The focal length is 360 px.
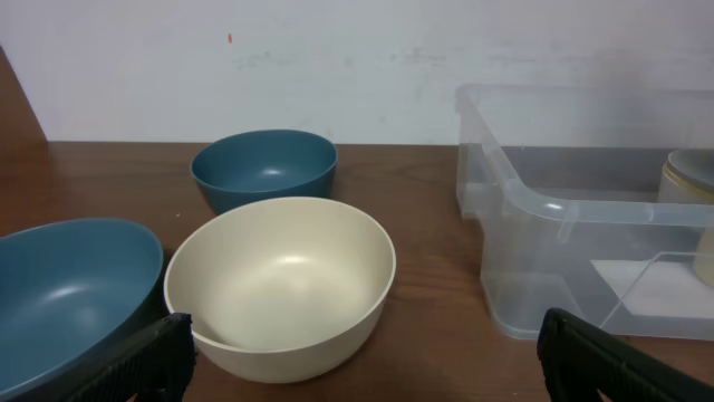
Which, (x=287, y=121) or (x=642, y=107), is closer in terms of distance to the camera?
(x=642, y=107)

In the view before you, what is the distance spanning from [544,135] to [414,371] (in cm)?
33.6

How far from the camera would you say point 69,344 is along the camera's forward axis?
28.3 cm

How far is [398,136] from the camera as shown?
611 mm

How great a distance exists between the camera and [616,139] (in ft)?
1.480

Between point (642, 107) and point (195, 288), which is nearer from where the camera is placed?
point (195, 288)

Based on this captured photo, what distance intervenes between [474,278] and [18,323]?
0.398 metres

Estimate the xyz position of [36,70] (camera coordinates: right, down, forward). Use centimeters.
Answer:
(-51.0, -20.7, 56.7)

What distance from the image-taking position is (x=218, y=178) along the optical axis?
0.447 meters

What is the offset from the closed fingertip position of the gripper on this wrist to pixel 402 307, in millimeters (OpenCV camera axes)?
(38, 59, 221)

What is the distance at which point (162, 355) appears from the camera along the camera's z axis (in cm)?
8.1

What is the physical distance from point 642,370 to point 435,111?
55.8 centimetres

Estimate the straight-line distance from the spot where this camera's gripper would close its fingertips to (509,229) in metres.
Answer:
0.179

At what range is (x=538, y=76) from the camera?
55.5 cm

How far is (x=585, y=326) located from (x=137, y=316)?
26.2 centimetres

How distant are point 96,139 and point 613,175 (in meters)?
0.812

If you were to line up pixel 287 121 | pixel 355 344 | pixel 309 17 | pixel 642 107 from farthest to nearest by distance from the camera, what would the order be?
pixel 287 121 > pixel 309 17 > pixel 642 107 > pixel 355 344

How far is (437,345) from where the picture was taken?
0.283 meters

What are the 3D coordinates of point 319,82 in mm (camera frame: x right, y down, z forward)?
(-62, -187, 566)

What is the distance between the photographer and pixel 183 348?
0.294 feet

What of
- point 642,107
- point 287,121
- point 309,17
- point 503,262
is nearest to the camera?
point 503,262

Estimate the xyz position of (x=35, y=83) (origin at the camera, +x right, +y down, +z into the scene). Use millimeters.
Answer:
(-522, -191, 577)

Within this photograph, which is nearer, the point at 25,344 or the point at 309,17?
the point at 25,344

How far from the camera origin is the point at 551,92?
0.420 metres

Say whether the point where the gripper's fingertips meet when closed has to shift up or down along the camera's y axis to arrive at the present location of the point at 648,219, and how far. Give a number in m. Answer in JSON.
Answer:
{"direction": "up", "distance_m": 0.024}

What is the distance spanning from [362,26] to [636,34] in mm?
398

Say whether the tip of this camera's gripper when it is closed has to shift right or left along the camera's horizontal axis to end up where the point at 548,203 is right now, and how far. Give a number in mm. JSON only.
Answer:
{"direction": "right", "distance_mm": 112}
